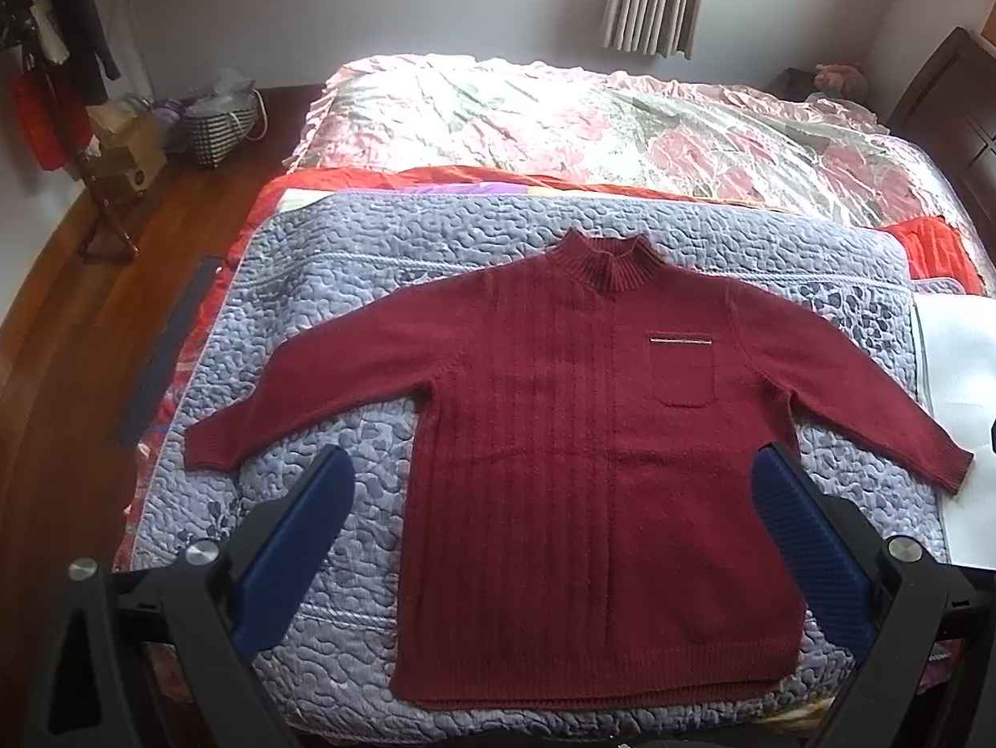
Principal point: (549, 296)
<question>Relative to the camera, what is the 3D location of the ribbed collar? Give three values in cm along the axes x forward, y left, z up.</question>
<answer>(70.6, -8.1, 6.1)</answer>
